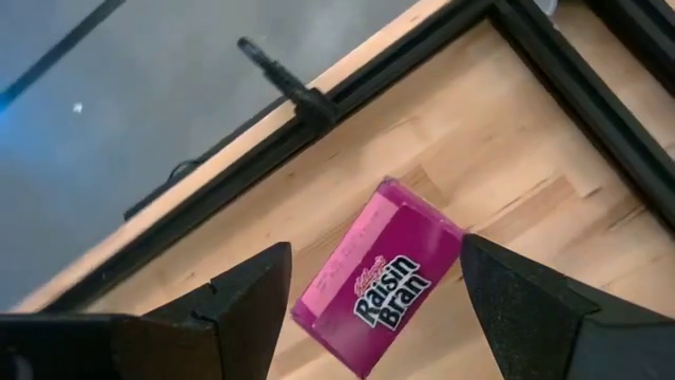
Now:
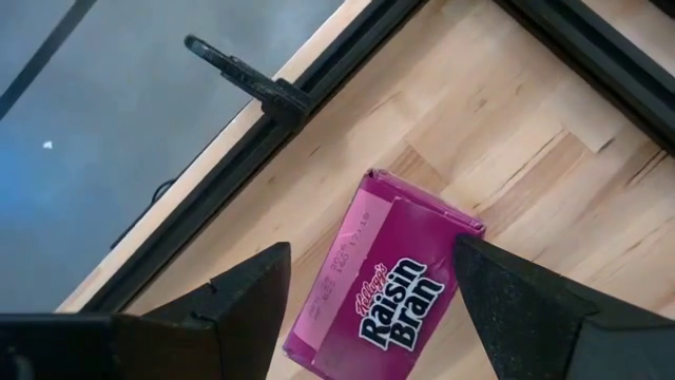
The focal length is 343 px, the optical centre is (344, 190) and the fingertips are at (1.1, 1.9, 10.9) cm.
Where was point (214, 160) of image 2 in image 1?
[243, 150]
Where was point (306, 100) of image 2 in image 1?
[334, 110]
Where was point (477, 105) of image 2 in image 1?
[484, 139]
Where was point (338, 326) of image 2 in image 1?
[337, 301]
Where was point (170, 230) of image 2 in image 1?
[191, 207]
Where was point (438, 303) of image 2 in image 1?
[422, 296]
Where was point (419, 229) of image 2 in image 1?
[418, 233]
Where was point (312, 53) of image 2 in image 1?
[345, 70]
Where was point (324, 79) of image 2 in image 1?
[353, 95]
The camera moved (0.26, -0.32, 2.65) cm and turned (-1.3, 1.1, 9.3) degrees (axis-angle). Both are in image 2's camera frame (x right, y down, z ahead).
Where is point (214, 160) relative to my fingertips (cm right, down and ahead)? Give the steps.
Same point in image 1: (243, 150)
Lens distortion: small
Without the rotation = (243, 150) rotated by (1.3, -1.1, -9.3) degrees = (230, 159)
Disparity in x = 230 − 214 = 16 px
Pixels from centre = 230 − 344 = -114 px
Depth = (focal length × move right − pixels from centre × move ahead) / disparity = (343 × 0.26 − (-114) × 2.65) / 16 = (89.18 − (-302.1)) / 16 = 391.28 / 16 = 24.5 cm
Right of the camera = (x − centre x) × depth / focal length = (214 − 344) × 24.5 / 343 = -9.3 cm
Down from the camera = (y − centre y) × depth / focal length = (160 − 190) × 24.5 / 343 = -2.1 cm
Offset = (right, down, depth) − fingertips = (-9.3, -2.1, 24.5) − (1.1, 1.9, 10.9) = (-10.4, -4.0, 13.6) cm
Is that point where the fingertips would close? no
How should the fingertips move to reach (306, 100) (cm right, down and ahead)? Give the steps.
Same point in image 1: (334, 110)
Lens distortion: small
Without the rotation = (334, 110) rotated by (1.3, -1.1, -9.3) degrees = (314, 105)
Disparity in x = 314 − 306 = 8 px, too small to triangulate
Depth ≈ 21.9 cm
Right of the camera = (x − centre x) × depth / focal length = (306 − 344) × 21.9 / 343 = -2.4 cm
Down from the camera = (y − centre y) × depth / focal length = (100 − 190) × 21.9 / 343 = -5.7 cm
Offset = (right, down, depth) − fingertips = (-2.4, -5.7, 21.9) − (1.1, 1.9, 10.9) = (-3.5, -7.6, 11.0) cm
Is that point where the fingertips would close? no
